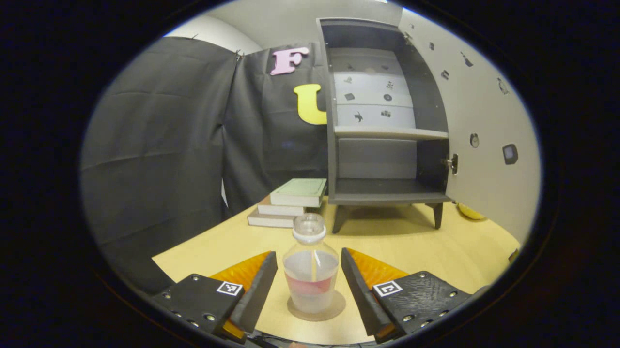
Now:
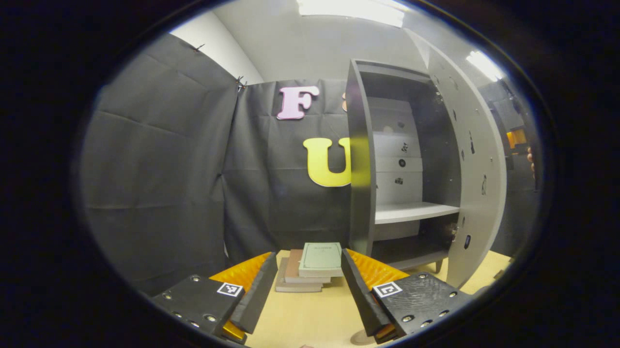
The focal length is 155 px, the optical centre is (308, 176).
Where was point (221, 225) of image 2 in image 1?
[221, 169]
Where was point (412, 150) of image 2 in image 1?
[399, 87]
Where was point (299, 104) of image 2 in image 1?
[290, 62]
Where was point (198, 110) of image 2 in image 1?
[199, 77]
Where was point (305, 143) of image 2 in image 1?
[295, 89]
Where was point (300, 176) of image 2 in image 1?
[291, 116]
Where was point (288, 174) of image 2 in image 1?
[281, 116]
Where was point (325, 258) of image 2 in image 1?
[304, 187]
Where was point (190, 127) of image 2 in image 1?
[193, 90]
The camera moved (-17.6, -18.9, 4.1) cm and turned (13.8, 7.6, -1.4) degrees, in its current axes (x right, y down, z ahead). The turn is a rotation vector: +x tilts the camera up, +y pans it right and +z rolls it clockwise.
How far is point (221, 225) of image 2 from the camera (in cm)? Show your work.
In image 1: (221, 169)
Lens distortion: too large to triangulate
Depth by eye: about 78.7 cm
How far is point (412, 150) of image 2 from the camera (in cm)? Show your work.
In image 1: (399, 87)
Lens distortion: too large to triangulate
Depth by eye: about 70.2 cm
